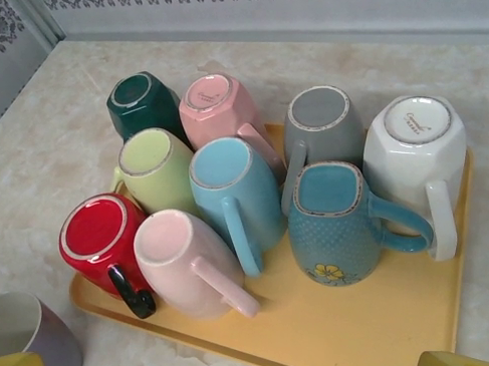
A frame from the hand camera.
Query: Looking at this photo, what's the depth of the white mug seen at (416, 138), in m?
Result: Roughly 0.284 meters.
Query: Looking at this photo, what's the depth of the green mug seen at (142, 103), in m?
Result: Roughly 0.400 meters.
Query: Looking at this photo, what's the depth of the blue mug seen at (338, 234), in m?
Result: Roughly 0.294 meters.
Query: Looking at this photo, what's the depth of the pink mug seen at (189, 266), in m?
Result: Roughly 0.311 meters.
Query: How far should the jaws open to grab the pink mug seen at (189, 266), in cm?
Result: Roughly 7.0 centimeters.
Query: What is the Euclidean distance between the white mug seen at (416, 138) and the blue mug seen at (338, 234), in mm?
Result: Roughly 88 millimeters.
